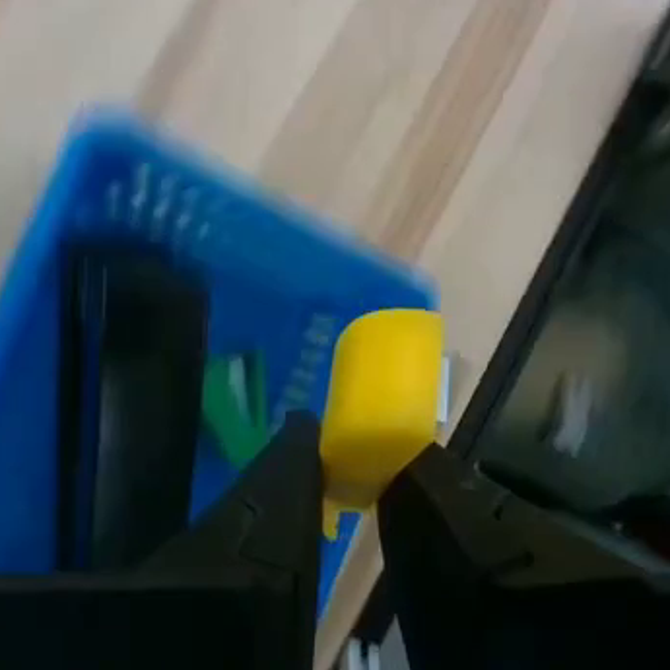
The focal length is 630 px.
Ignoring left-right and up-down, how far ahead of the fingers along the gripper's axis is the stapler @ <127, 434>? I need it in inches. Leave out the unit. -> 2.0
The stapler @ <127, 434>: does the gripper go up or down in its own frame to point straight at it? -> down
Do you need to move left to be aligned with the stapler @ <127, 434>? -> yes
